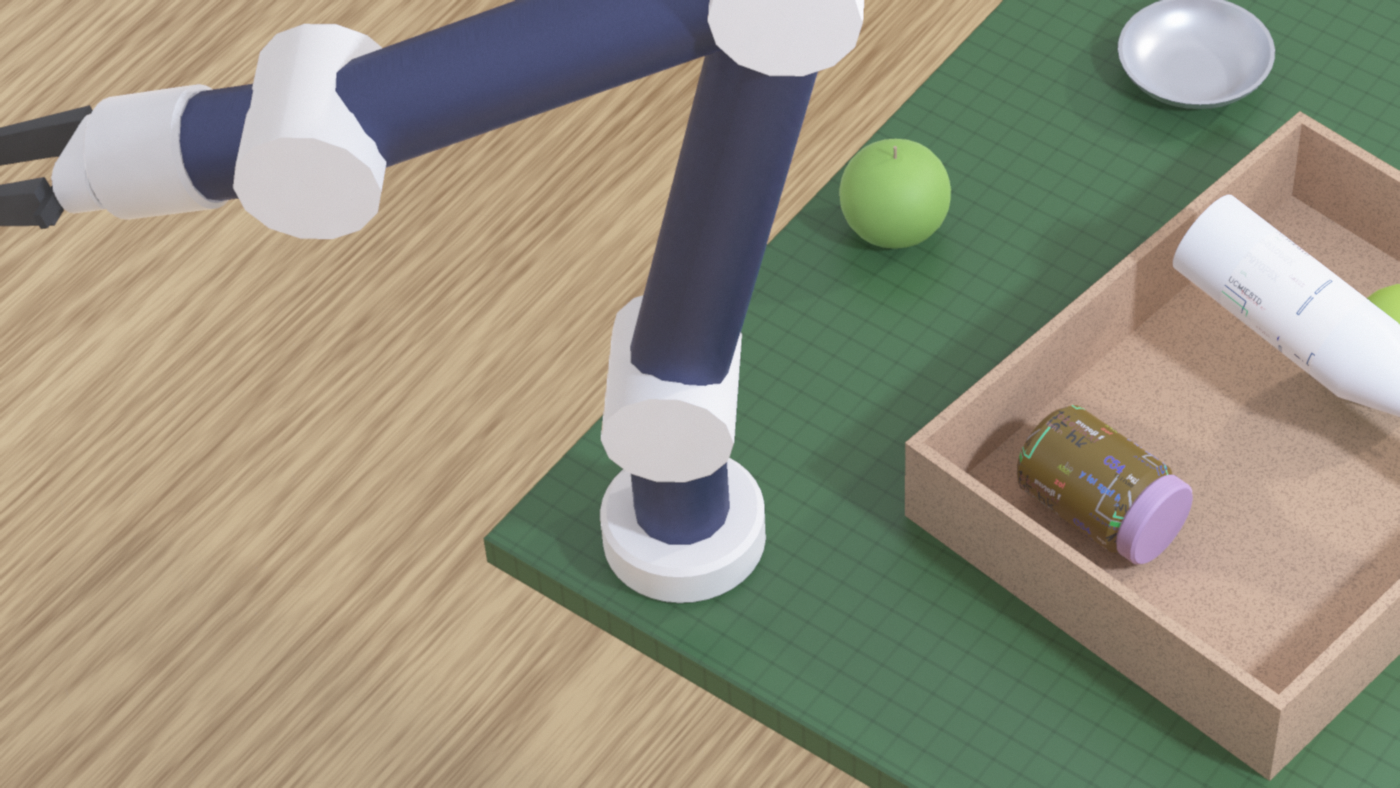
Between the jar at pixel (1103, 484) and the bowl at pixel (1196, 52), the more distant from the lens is the bowl.
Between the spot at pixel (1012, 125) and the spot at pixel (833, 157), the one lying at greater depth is the spot at pixel (833, 157).
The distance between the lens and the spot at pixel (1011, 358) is 2.09 metres.
